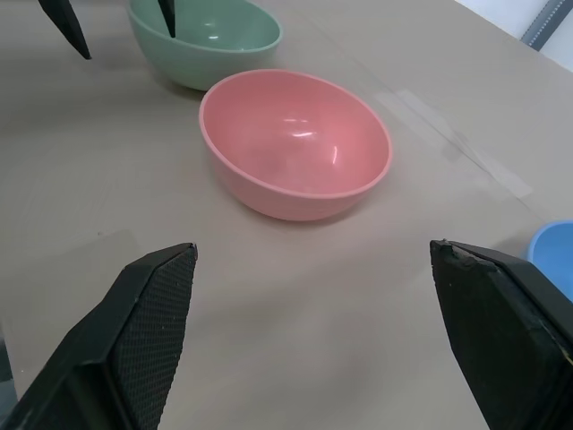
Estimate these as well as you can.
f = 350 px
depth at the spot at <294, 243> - 0.251m
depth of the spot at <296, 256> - 0.245m
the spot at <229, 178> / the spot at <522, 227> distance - 0.273m
